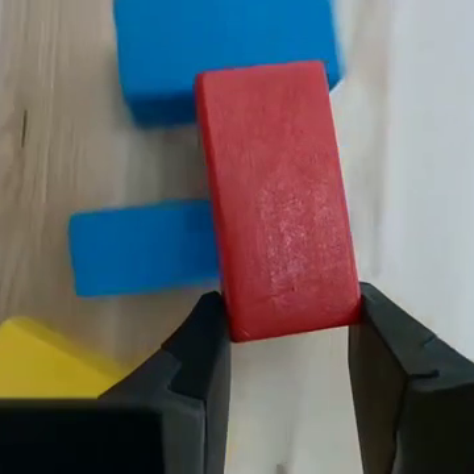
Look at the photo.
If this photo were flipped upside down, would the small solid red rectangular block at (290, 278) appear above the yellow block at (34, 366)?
no
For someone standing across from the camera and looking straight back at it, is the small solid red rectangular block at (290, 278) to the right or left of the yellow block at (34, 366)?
left
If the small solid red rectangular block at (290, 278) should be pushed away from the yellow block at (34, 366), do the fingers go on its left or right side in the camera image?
left
